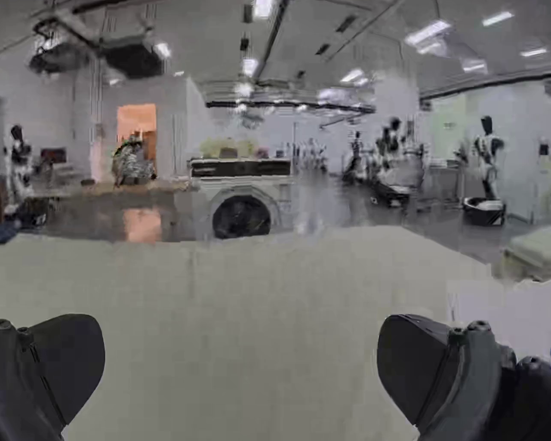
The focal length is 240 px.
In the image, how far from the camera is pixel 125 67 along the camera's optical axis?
13.790 feet

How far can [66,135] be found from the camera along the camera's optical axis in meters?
4.305

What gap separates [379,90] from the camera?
5956 millimetres

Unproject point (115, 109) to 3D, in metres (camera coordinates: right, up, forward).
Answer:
(-4.207, 2.934, 5.103)

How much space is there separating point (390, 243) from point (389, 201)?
11.539 feet

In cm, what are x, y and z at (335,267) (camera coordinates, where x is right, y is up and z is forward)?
(16.8, -13.1, 66.6)

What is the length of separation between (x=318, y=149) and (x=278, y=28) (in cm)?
431.6

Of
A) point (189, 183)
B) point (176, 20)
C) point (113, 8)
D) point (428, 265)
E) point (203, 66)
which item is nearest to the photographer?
point (428, 265)

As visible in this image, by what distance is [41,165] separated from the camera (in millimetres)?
3481

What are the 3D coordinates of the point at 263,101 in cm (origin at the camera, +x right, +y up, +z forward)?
(-30.8, 394.6, 752.8)

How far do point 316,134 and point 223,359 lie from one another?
823.2cm

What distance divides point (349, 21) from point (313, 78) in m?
2.421

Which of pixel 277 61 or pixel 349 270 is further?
pixel 277 61

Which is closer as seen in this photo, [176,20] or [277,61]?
[176,20]

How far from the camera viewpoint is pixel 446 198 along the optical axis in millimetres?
4506

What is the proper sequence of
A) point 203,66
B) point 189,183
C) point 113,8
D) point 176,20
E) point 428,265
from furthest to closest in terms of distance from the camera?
point 203,66 → point 176,20 → point 113,8 → point 189,183 → point 428,265

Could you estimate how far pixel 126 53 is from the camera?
146.71 inches

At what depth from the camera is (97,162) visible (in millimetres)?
4923

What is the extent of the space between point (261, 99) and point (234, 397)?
8.420m

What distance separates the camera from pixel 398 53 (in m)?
5.292

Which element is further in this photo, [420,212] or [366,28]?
[366,28]

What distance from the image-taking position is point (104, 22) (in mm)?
3601

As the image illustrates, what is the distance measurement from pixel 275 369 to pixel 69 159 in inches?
264.30
